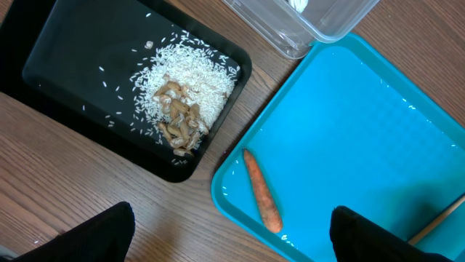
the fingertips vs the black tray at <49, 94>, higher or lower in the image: Lower
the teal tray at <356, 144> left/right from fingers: Right by 0.179 meters
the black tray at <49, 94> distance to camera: 0.310 meters
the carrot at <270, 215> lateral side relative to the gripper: Right
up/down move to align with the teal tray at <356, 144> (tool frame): Down by 0.095 meters
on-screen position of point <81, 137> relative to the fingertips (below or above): Above
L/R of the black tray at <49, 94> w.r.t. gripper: Left
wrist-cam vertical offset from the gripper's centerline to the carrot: Down by 0.173 meters
